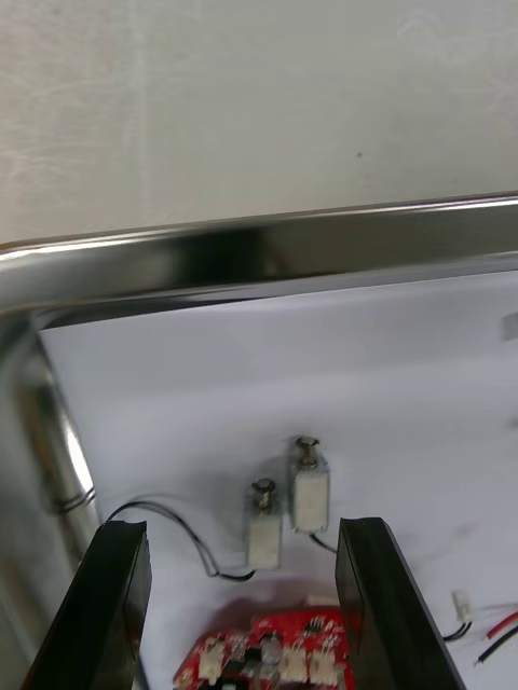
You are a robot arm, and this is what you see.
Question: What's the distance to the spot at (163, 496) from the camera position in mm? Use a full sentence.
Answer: The distance from the camera to the spot at (163, 496) comes out to 129 mm.

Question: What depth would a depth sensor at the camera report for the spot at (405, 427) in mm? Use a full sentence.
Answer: In this image, the depth of the spot at (405, 427) is roughly 130 mm.

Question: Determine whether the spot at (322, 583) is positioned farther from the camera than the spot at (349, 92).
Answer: yes

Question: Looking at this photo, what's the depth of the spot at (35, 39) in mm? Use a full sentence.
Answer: The spot at (35, 39) has a depth from the camera of 89 mm.

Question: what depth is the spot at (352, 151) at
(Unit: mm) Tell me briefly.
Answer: The depth of the spot at (352, 151) is 103 mm.

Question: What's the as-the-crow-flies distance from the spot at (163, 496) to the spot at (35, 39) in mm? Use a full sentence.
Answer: As the crow flies, the spot at (163, 496) to the spot at (35, 39) is 121 mm.

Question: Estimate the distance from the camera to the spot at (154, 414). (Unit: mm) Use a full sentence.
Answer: Seen from the camera, the spot at (154, 414) lies at a depth of 119 mm.

